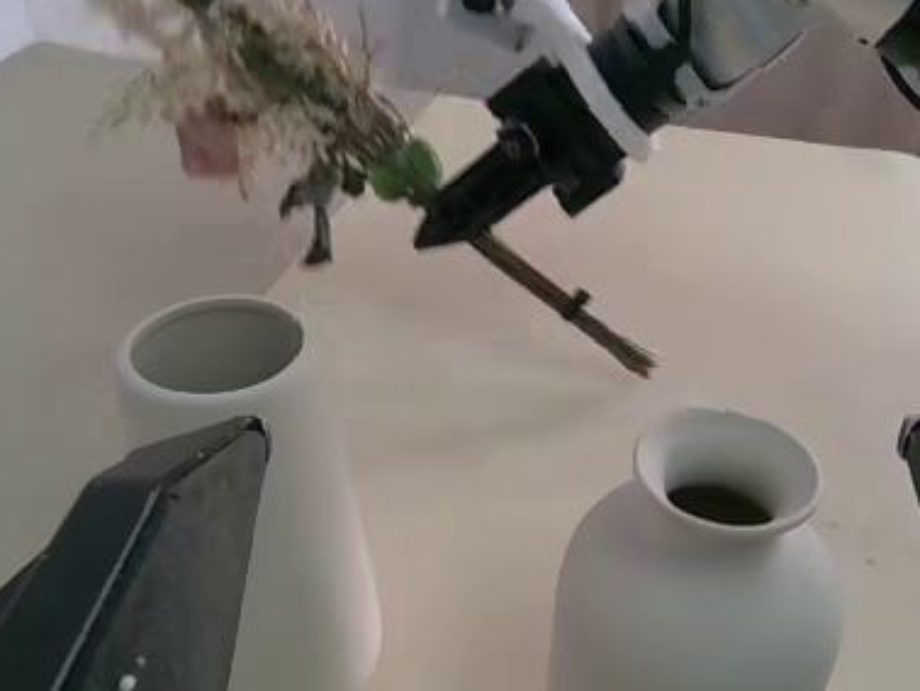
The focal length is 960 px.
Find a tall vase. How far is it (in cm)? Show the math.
Location: (699, 609)
Edge pixels: (552, 636), (830, 668)
Apparent size = sqrt((830 - 552)^2 + (668 - 636)^2) = 280 px
Real size ≈ 7.4 cm
Depth = focal length * real size / apparent size = 960 * 7.4 / 280 = 25.4 cm
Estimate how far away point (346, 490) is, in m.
0.320
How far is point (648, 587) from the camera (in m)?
0.241
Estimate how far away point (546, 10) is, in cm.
41.8
